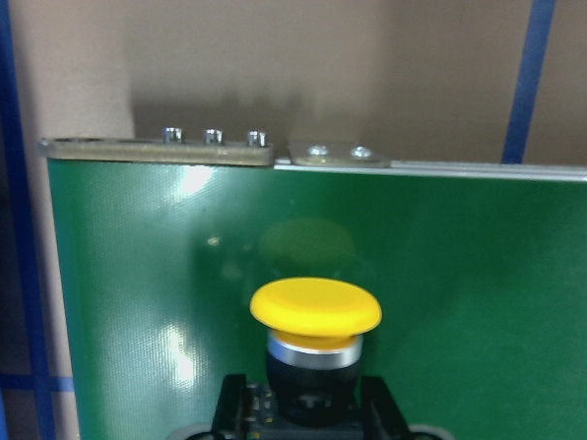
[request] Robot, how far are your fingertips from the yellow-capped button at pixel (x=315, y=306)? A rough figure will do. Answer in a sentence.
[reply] The yellow-capped button at pixel (x=315, y=306) lies roughly 0.04 m from the fingertips.
